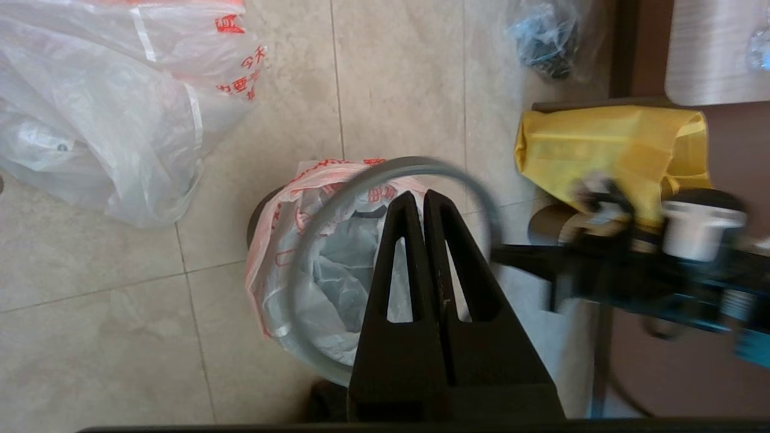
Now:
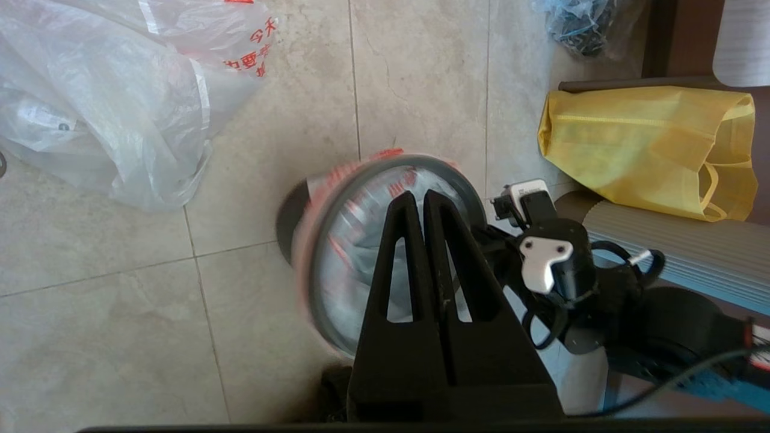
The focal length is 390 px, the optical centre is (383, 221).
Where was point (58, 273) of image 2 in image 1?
[49, 291]
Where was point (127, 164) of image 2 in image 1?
[124, 181]
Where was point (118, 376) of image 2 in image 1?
[107, 394]
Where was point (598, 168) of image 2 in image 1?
[571, 182]
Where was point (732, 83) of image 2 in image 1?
[682, 103]
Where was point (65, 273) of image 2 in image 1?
[57, 291]
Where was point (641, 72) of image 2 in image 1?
[608, 93]
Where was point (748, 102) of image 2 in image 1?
[699, 119]
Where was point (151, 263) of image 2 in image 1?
[142, 279]
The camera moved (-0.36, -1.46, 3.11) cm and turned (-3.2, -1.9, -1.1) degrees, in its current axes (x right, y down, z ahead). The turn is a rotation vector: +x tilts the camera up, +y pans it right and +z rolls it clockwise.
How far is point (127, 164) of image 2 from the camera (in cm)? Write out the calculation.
In image 1: (124, 181)
Lens distortion: small
With the camera's turn undone = (124, 181) rotated by (3.2, 1.9, 1.1) degrees = (141, 155)
Shift in x = 141 - 127 = 14 px
Pixels from centre = 141 - 383 = -242 px
Depth = (focal length · move right - pixels from centre · move ahead) / shift = (390 · (-0.36) - (-242) · 3.11) / 14 = (-140.4 - (-752.62)) / 14 = 612.22 / 14 = 43.7 cm
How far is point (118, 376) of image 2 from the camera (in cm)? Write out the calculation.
In image 1: (107, 394)
Lens distortion: small
With the camera's turn undone = (107, 394) rotated by (3.2, 1.9, 1.1) degrees = (129, 360)
Shift in y = 360 - 376 = -16 px
Pixels from centre = 360 - 221 = 139 px
Depth = (focal length · move down - pixels from centre · move ahead) / shift = (390 · (-1.46) - 139 · 3.11) / (-16) = (-569.4 - 432.29) / (-16) = -1001.69 / (-16) = 62.6 cm
